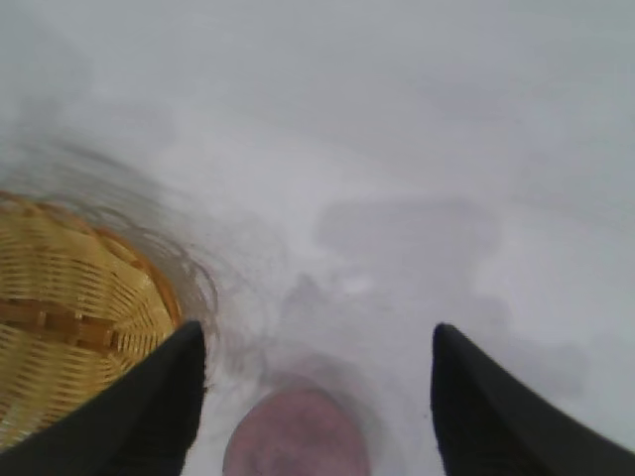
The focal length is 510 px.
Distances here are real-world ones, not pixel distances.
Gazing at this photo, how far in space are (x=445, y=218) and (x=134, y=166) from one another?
0.159 metres

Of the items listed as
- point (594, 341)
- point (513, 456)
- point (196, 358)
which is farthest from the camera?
point (594, 341)

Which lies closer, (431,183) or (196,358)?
(196,358)

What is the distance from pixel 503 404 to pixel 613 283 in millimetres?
165

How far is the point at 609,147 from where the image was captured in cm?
22.6

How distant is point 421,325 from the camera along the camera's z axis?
0.232m

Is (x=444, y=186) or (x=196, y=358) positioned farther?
(x=444, y=186)

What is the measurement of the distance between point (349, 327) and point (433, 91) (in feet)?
0.388

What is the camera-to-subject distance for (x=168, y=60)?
266mm

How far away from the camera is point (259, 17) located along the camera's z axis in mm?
260

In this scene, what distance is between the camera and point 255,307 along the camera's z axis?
246 millimetres

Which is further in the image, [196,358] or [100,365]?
[100,365]

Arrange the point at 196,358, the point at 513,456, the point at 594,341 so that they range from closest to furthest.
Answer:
1. the point at 513,456
2. the point at 196,358
3. the point at 594,341

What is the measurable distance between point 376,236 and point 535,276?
0.072 m

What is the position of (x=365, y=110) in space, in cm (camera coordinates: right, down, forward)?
(2.2, -5.7, 24.6)

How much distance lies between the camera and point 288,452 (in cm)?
19.7

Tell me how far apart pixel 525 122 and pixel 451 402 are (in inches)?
6.54

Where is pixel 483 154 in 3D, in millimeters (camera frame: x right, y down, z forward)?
(75, -34, 235)

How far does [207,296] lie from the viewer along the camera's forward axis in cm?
25.1

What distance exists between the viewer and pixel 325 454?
198mm

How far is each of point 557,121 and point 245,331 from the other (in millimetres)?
174

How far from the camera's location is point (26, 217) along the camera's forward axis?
233mm

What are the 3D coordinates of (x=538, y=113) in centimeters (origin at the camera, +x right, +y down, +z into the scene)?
(9.9, -5.2, 23.2)
